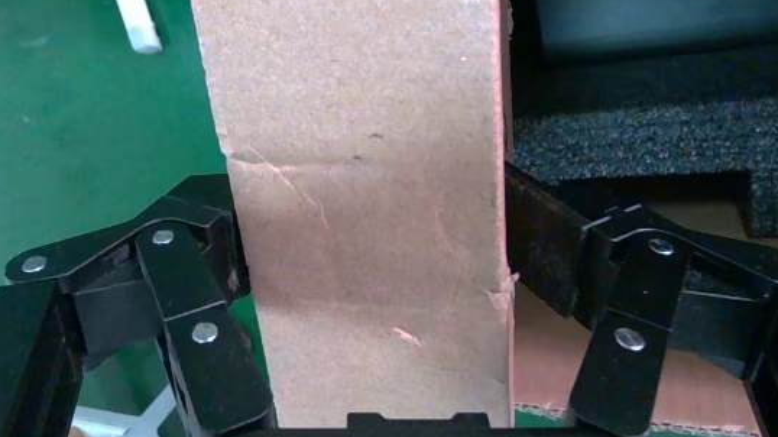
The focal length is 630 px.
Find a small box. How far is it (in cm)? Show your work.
Location: (355, 67)
Edges: (213, 112), (504, 93)
Size in the image = sqrt((504 - 213)^2 + (112 - 93)^2) = 292 px
Real size ≈ 5.7 cm
Distance = focal length * real size / size in the image = 630 * 5.7 / 292 = 12.3 cm
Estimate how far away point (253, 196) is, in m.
0.132
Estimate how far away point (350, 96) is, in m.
0.119
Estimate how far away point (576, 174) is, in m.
0.365
